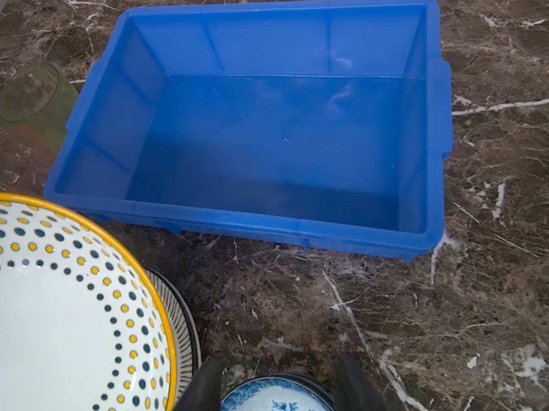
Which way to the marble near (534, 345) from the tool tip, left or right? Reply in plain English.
With respect to the fingers, the marble near (534, 345) is located on the right.

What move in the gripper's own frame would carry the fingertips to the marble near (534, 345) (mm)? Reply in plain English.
The TCP reaches the marble near (534, 345) after a tool-frame translation of 227mm to the right, 143mm down and 124mm forward.

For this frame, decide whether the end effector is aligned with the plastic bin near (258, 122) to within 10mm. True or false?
False.

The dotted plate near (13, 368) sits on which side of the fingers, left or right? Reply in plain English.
Compared with the jaws, the dotted plate near (13, 368) is off to the left.

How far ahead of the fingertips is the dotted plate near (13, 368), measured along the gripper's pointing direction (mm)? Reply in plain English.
Projected onto the approach axis, the distance from the fingertips to the dotted plate near (13, 368) comes to 78mm.

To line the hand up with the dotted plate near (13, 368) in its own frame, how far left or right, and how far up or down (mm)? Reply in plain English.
To line the gripper up with the dotted plate near (13, 368) in its own frame, it should move 178mm to the left and 103mm down.

